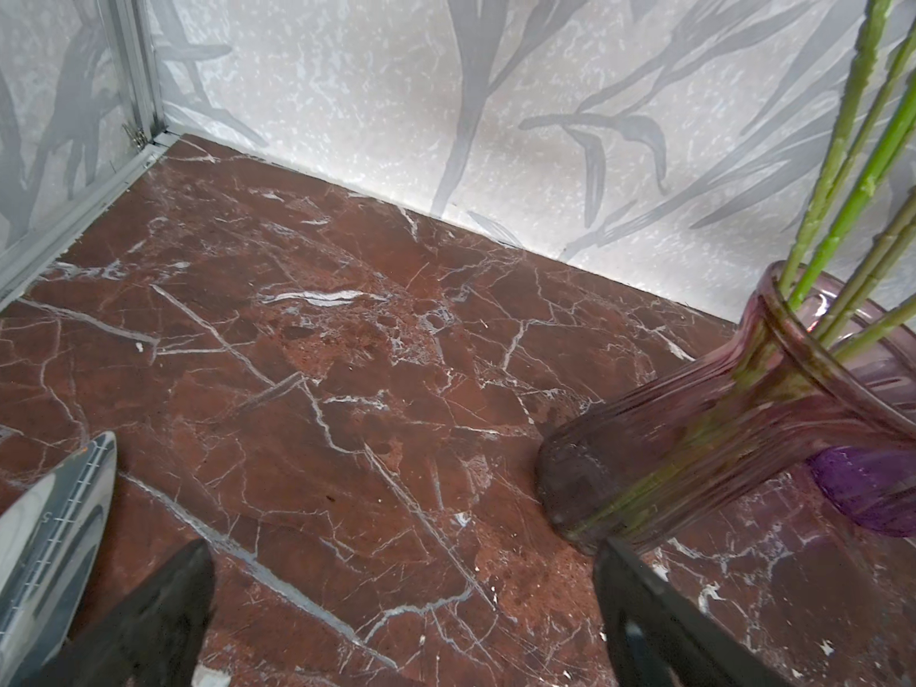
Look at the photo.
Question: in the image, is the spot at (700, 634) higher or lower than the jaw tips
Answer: Lower

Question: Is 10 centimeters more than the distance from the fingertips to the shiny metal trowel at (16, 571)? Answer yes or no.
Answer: No

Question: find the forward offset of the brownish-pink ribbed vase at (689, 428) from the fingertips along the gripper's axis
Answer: 11.4 centimeters

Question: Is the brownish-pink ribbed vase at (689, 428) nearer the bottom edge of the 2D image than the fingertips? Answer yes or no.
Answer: No

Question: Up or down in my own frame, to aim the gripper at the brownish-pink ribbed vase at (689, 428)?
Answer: Down

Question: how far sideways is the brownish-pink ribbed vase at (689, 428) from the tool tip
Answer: Right 16.7 centimeters

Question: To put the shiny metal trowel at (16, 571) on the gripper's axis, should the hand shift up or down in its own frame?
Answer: Down

